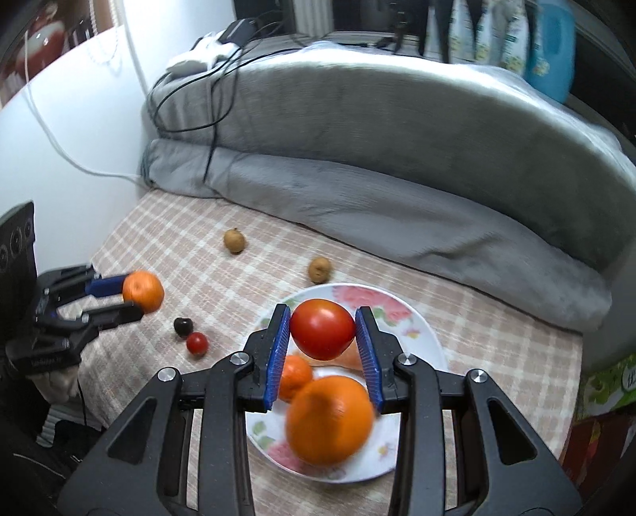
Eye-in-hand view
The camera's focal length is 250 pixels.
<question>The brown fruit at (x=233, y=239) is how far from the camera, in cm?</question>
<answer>about 29.0 cm</answer>
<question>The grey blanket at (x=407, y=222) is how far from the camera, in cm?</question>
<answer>about 25.2 cm</answer>
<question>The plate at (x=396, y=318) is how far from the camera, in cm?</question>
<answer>about 20.7 cm</answer>
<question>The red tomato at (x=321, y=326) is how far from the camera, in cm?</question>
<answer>about 10.9 cm</answer>
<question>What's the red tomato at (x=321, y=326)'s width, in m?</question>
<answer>about 0.031 m</answer>
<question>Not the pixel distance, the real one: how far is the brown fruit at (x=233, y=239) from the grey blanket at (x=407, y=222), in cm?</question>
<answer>about 20.6 cm</answer>
